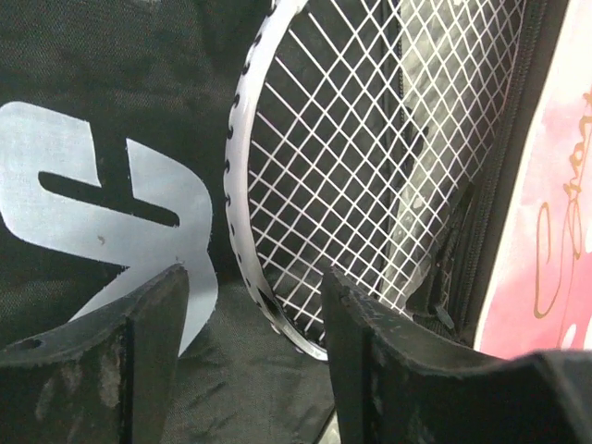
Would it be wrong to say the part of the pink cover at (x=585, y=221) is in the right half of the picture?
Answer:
no
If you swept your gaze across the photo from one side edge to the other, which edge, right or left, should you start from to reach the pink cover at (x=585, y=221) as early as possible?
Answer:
right
